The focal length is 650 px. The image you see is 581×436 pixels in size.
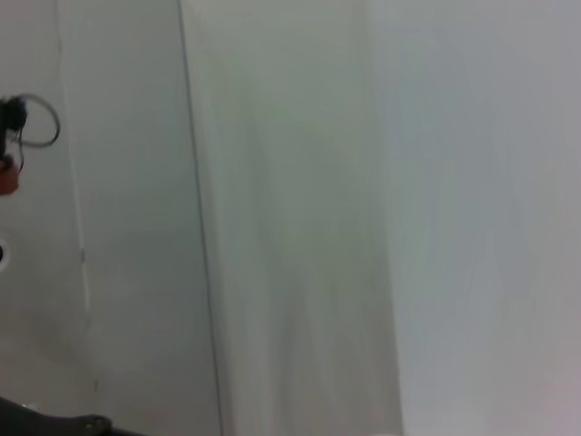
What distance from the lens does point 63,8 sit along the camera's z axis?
1873mm

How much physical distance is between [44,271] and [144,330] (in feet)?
1.12

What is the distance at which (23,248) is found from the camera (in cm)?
191.3

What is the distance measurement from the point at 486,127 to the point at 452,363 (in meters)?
0.27

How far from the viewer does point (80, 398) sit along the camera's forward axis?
196.3 cm

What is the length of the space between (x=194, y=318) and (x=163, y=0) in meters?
0.96

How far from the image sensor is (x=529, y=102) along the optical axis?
2.005 ft

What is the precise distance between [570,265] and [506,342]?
121mm

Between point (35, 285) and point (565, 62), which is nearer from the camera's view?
point (565, 62)

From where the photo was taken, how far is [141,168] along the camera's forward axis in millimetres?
1978

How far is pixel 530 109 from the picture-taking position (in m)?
0.61

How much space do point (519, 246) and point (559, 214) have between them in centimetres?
5.9

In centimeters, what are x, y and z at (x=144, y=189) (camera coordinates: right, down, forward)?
(-44.2, -8.7, 198.7)

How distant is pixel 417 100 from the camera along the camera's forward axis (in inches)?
30.35

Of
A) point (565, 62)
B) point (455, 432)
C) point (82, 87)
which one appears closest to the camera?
point (565, 62)

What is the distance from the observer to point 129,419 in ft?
6.55

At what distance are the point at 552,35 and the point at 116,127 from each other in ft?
5.09

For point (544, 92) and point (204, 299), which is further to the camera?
point (204, 299)

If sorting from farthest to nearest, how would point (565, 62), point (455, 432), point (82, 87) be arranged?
point (82, 87), point (455, 432), point (565, 62)

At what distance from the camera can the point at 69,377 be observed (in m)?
1.95

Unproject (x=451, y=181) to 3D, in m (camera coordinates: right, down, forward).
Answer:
(0.176, -0.040, 0.723)

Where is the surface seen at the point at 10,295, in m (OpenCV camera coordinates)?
(-0.812, 0.225, 1.907)
